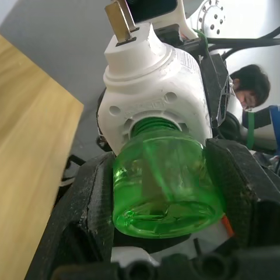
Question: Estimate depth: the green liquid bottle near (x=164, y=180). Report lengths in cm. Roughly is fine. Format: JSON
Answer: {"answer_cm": 8}

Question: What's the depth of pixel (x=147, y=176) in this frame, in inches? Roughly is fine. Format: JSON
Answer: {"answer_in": 3}

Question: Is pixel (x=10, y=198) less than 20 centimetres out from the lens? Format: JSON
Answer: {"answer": false}

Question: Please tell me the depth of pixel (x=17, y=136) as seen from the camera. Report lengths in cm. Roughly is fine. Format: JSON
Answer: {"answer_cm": 33}

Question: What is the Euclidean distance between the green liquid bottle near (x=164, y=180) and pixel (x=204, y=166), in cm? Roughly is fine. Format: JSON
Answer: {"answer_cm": 2}

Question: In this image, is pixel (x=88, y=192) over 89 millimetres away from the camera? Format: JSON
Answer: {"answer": false}

